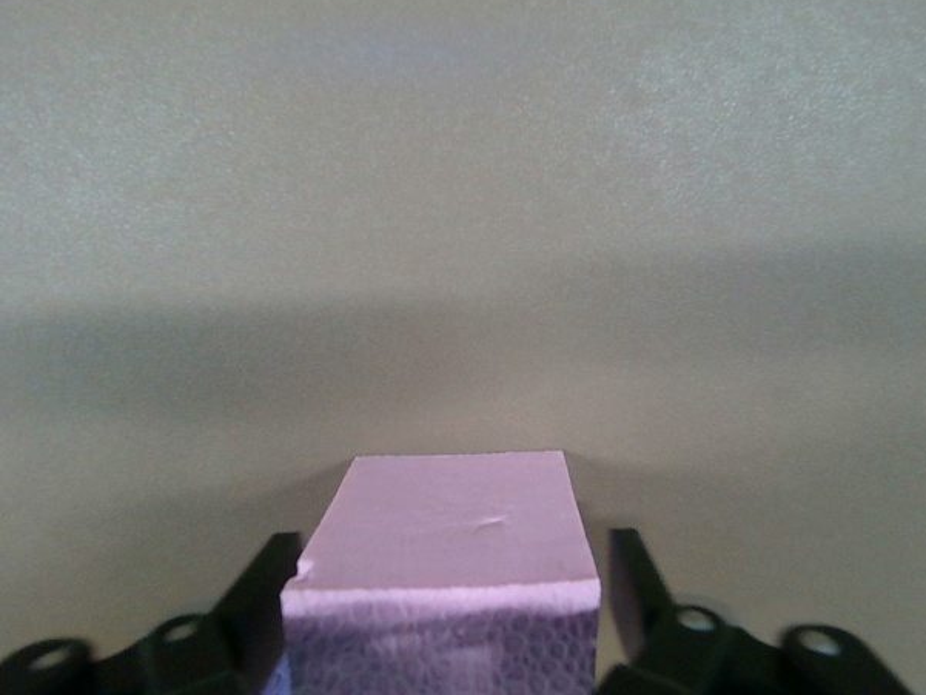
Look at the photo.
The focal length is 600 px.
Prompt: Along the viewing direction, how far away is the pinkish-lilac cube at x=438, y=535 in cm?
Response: 12.6 cm

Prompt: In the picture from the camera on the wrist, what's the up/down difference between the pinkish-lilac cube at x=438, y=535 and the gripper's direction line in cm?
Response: up by 2.0 cm

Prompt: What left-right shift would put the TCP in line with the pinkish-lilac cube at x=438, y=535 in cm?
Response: left by 0.2 cm

